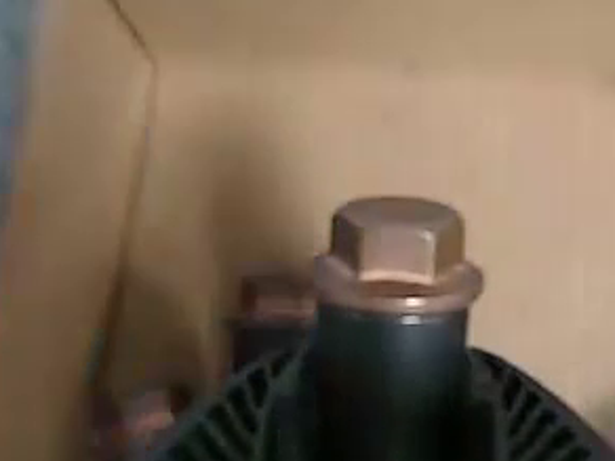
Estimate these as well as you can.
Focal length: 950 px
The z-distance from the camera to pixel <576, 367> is 0.18 metres.
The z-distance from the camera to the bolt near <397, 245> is 0.11 metres.
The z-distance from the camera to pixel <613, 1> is 0.15 metres.
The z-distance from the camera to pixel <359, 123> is 0.19 metres.
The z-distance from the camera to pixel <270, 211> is 0.19 metres.
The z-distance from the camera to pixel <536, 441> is 0.11 metres.
